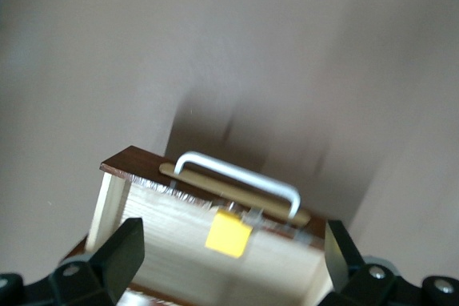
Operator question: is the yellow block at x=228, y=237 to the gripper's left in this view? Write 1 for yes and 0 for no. 1
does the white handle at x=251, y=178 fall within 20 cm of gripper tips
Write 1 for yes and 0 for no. 0
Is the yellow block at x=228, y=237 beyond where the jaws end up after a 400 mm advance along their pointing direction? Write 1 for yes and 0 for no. 0
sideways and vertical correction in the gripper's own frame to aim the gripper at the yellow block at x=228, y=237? left by 2.5 cm and down by 12.5 cm
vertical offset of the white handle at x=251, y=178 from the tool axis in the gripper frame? down by 4.9 cm
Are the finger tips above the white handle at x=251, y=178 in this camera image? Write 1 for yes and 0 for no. 0
